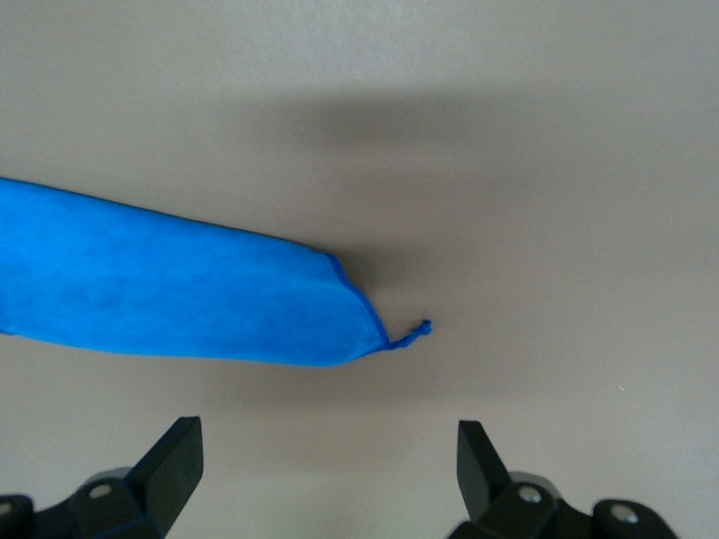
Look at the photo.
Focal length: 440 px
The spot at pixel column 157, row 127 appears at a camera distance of 28.4cm.
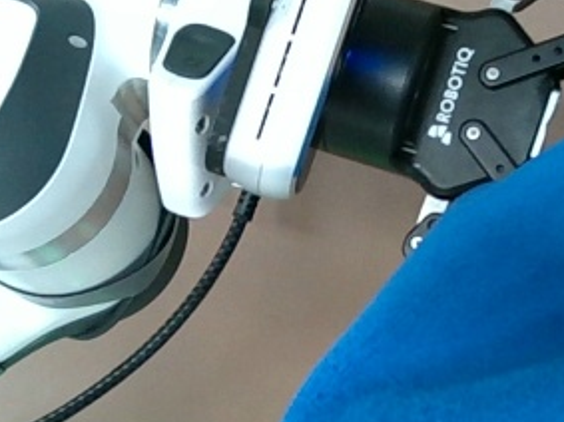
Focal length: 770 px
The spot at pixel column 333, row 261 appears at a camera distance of 69.1cm.
